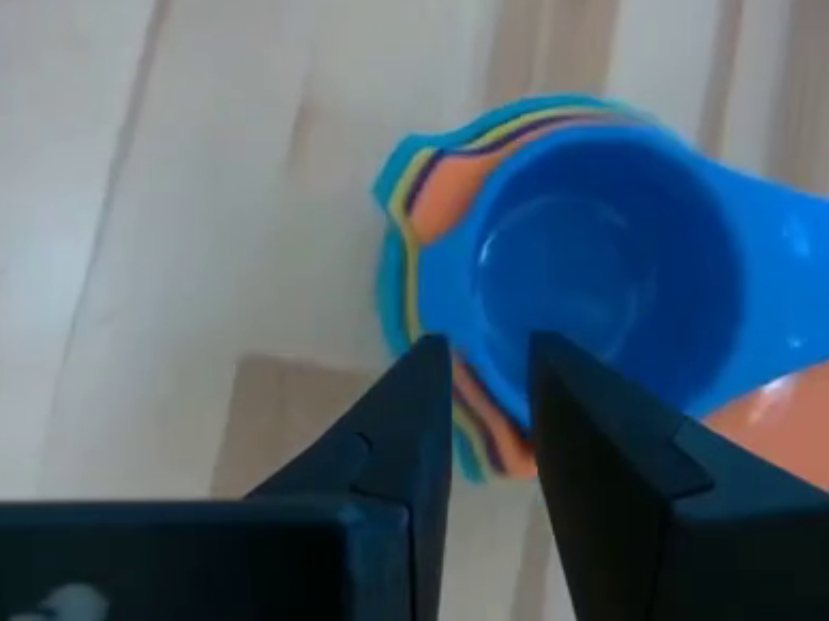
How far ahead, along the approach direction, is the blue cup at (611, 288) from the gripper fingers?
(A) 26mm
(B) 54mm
B
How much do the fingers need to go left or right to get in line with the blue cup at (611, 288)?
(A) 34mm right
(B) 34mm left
A
